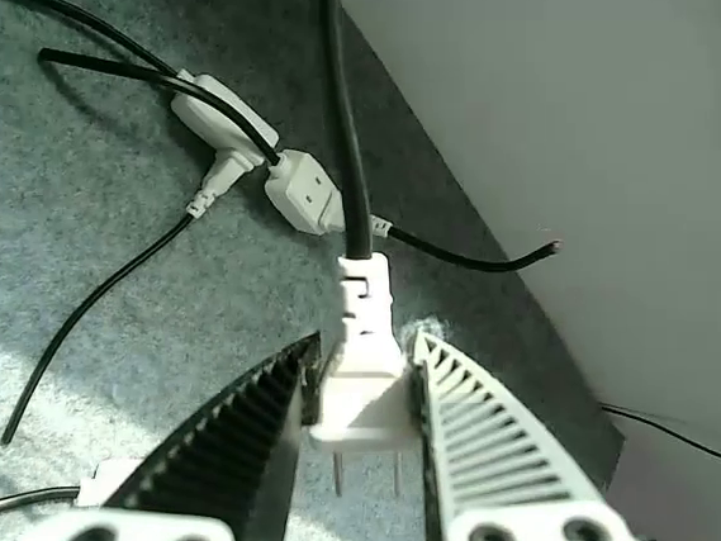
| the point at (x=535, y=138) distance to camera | 38.2 centimeters. |
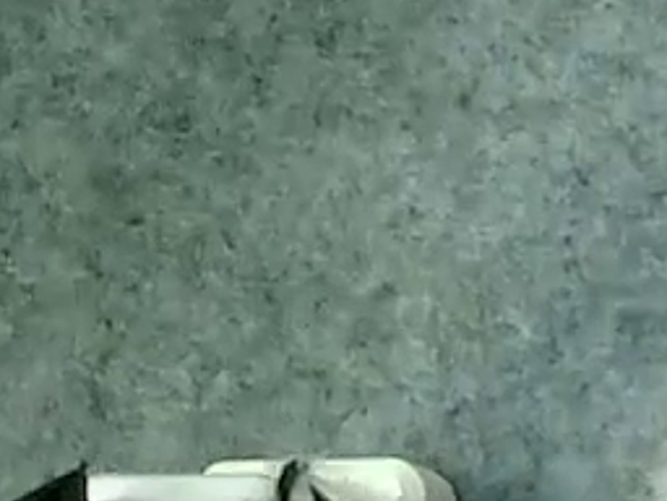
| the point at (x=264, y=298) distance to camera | 17.1 centimeters. |
